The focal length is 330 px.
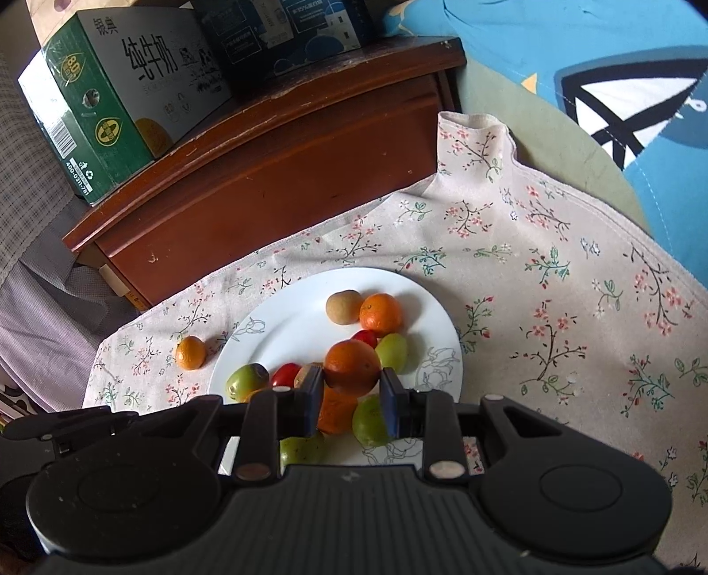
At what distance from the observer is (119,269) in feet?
1.15

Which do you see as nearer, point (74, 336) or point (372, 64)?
point (372, 64)

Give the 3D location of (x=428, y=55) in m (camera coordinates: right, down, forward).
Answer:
(0.073, -0.222, 0.237)

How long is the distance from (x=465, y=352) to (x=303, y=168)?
9.18 inches

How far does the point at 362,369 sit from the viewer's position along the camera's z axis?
0.14m

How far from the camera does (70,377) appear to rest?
477 millimetres

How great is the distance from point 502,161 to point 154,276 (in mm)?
410

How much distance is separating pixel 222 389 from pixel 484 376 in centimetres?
20.6

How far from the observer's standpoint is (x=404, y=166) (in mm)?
333

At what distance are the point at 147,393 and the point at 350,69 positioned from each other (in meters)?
0.39

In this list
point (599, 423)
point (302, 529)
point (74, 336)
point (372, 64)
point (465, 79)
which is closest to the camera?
point (302, 529)

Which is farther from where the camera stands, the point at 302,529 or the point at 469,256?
the point at 469,256

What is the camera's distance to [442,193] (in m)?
0.34

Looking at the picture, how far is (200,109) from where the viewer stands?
14.06 inches

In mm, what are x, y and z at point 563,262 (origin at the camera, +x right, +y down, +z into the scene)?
(172, -28, 225)

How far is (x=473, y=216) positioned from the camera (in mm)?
303

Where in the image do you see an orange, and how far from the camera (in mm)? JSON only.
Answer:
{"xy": [353, 367], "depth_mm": 137}

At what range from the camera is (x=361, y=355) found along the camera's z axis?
139mm
